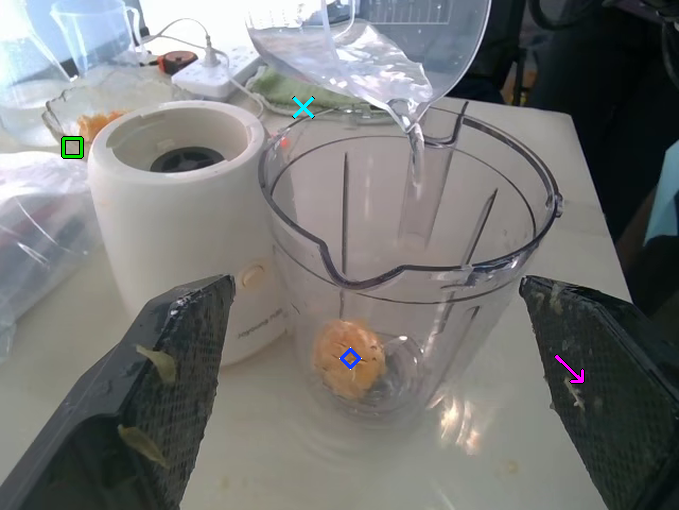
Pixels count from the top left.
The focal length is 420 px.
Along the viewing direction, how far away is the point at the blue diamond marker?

24.2 cm

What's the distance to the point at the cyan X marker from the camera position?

60.1 cm

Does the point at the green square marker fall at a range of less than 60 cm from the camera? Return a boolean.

True

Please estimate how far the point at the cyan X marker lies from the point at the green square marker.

29.9 cm

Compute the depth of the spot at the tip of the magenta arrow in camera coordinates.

7.8 cm

